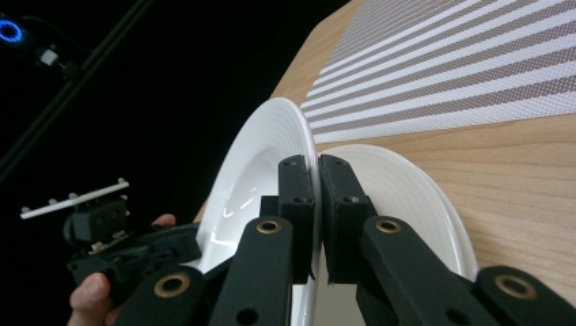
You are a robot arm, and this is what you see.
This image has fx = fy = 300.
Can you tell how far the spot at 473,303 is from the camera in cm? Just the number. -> 5
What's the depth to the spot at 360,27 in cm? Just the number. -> 44
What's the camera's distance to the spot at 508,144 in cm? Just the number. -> 17
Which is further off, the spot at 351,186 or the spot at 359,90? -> spot at 359,90
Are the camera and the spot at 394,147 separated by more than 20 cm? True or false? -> true
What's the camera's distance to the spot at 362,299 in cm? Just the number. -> 7
